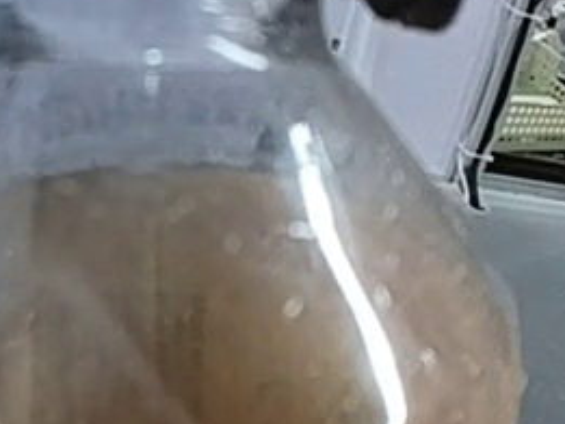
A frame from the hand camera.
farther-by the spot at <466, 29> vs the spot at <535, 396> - 0.199 m
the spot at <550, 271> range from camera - 0.727 m
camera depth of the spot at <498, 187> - 0.855 m
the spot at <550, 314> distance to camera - 0.658 m
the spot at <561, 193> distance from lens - 0.895 m
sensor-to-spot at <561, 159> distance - 1.027 m
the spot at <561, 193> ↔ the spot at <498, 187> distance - 0.107 m
